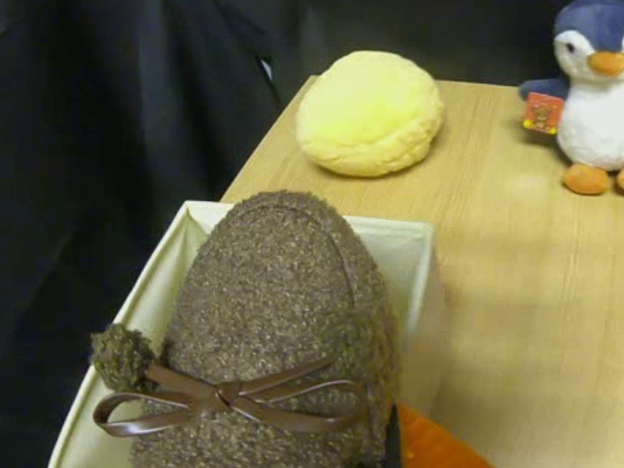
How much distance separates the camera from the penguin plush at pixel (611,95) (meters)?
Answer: 0.339 m, roughly.
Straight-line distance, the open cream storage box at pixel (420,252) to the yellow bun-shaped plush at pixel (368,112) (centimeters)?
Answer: About 24.1 cm, straight-line.
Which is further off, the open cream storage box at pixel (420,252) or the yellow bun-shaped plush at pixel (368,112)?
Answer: The yellow bun-shaped plush is farther.
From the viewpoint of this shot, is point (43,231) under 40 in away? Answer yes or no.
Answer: yes
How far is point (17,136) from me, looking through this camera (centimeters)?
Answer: Estimated at 63.5 cm.
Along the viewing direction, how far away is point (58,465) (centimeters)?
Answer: 22.4 cm or so.
